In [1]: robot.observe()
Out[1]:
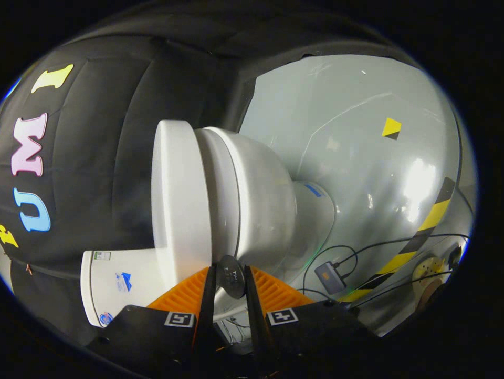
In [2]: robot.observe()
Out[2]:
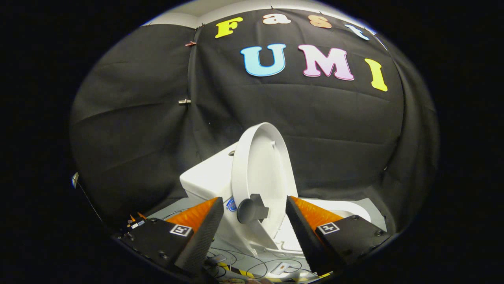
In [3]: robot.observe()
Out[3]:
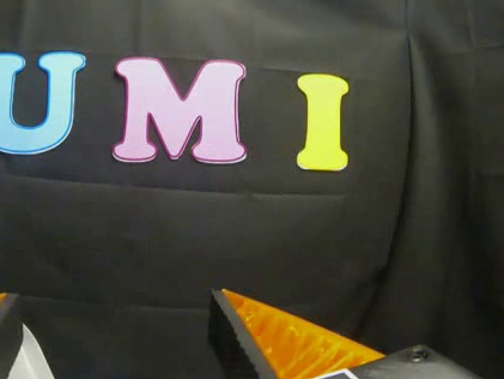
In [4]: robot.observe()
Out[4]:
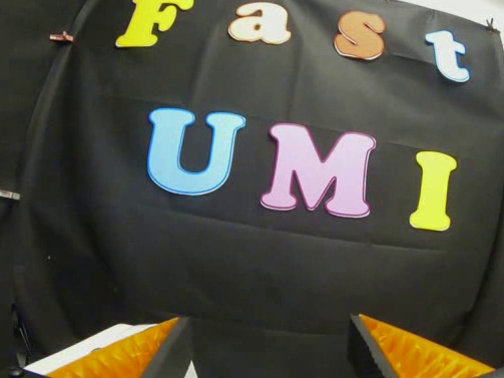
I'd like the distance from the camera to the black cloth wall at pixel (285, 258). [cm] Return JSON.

{"value_cm": 99.5}

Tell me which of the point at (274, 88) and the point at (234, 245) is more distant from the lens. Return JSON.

{"value": "point at (274, 88)"}

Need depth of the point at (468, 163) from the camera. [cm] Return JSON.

{"value_cm": 108.2}

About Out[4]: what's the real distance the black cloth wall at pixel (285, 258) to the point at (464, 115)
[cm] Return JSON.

{"value_cm": 99.0}

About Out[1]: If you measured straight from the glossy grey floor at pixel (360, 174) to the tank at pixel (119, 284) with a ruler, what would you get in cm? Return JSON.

{"value_cm": 70.7}

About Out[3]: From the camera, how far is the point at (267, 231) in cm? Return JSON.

{"value_cm": 108.8}

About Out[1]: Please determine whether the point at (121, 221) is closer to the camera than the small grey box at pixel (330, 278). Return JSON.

{"value": false}

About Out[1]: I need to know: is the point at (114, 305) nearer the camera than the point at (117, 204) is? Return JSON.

{"value": true}

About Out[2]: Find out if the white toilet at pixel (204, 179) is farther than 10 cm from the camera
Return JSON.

{"value": true}

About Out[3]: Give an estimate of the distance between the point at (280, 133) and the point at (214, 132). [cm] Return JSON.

{"value_cm": 19.6}

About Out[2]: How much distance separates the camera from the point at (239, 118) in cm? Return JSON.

{"value_cm": 87.9}

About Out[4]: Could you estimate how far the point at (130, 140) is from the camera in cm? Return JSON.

{"value_cm": 109.0}

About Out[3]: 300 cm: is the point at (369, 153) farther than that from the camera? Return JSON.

{"value": false}

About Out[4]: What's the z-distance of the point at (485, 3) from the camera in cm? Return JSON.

{"value_cm": 128.1}

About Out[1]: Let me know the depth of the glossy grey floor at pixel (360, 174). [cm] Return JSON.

{"value_cm": 32.3}

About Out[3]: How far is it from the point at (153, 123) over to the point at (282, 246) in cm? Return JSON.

{"value_cm": 52.5}

